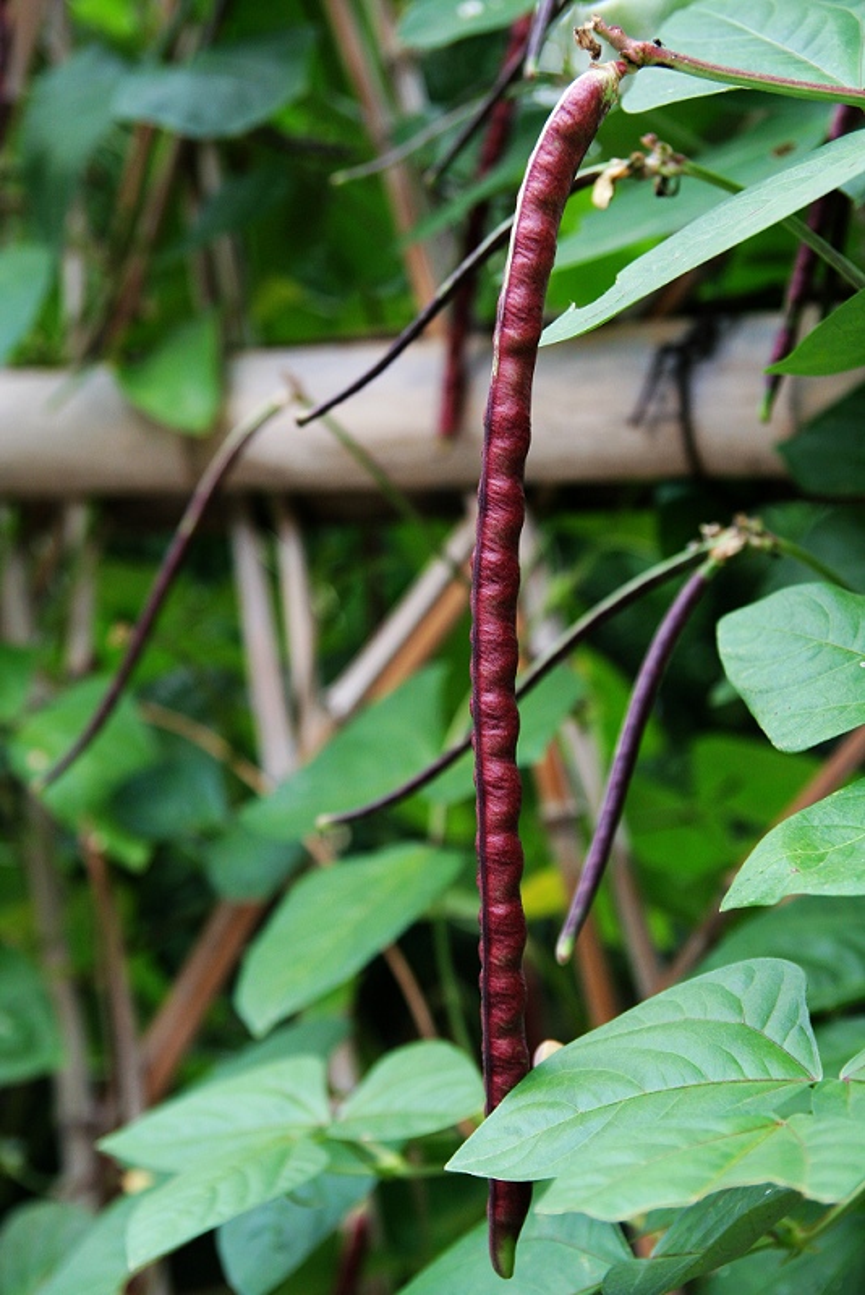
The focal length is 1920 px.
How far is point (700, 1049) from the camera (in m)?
0.328
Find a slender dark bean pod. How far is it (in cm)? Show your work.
Pixel: (504, 598)
Endpoints: (496, 1269), (577, 80)
Apparent span = sqrt((577 - 496)**2 + (1269 - 80)**2) = 1192 px
Real span ~ 20.2 cm
Depth = focal length * real span / apparent span = 1920 * 20.2 / 1192 = 32.5 cm
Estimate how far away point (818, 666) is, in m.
0.362
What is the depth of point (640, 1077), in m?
0.324
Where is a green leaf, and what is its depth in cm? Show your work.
Pixel: (655, 1095)
Endpoints: (457, 1169), (804, 1007)
Apparent span = sqrt((804 - 457)**2 + (1169 - 1007)**2) = 383 px
Real span ~ 6.4 cm
Depth = focal length * real span / apparent span = 1920 * 6.4 / 383 = 32.1 cm
